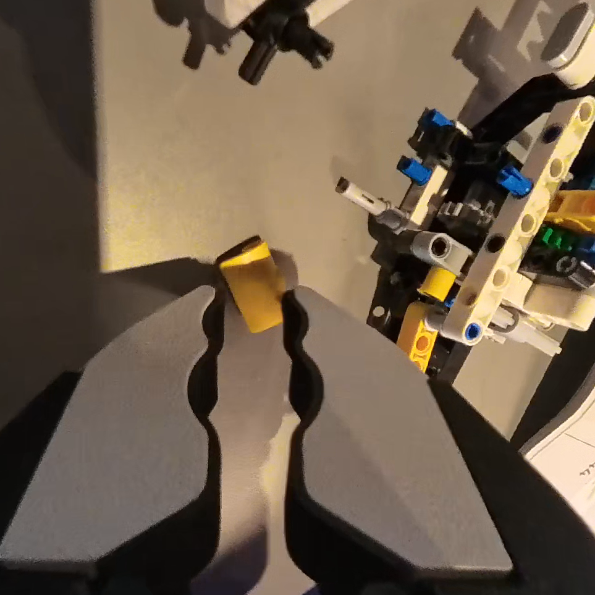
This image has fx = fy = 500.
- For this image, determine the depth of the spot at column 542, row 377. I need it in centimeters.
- 21.7 centimeters
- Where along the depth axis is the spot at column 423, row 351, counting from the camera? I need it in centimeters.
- 15.4 centimeters
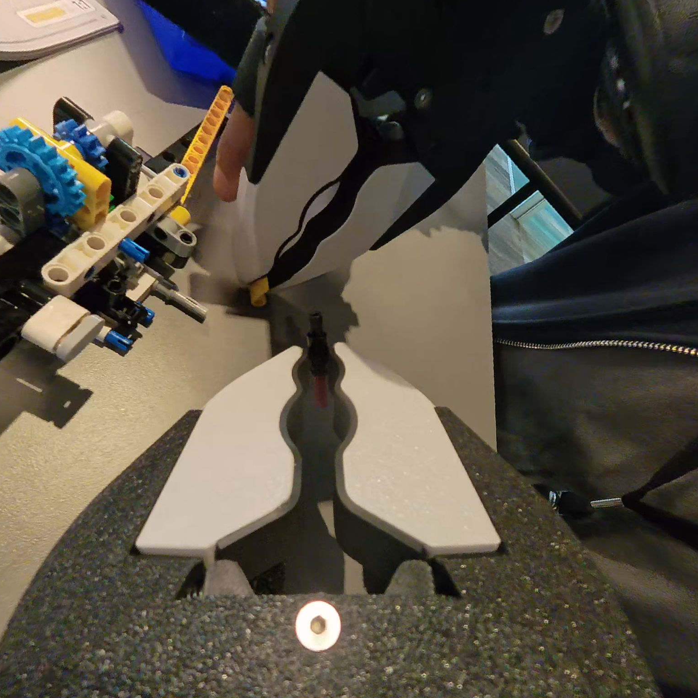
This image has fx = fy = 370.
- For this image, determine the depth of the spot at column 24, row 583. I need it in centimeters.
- 9.2 centimeters
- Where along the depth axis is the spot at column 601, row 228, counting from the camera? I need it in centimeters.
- 31.2 centimeters
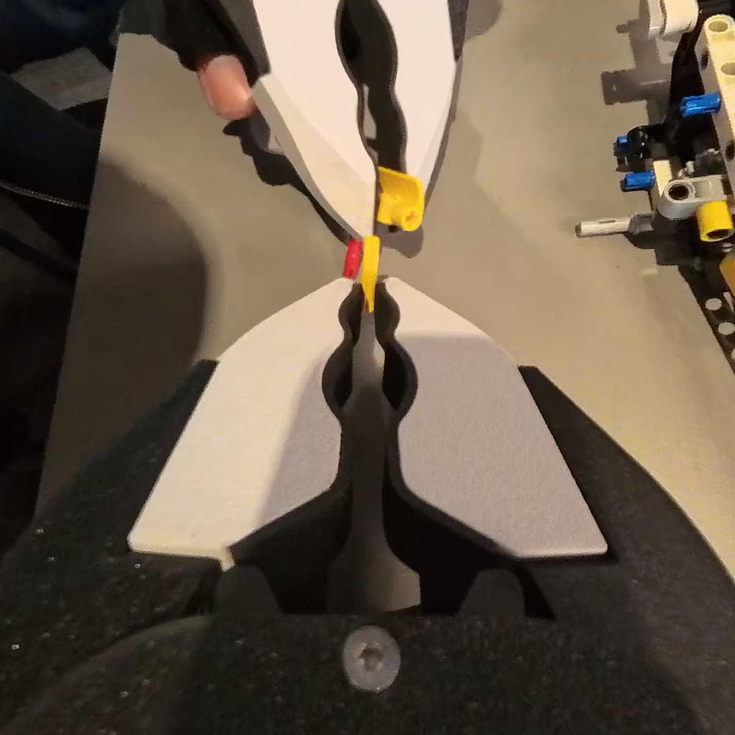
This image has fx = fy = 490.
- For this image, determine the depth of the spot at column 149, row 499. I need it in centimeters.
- 7.2 centimeters
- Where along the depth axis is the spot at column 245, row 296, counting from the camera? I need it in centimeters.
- 18.8 centimeters
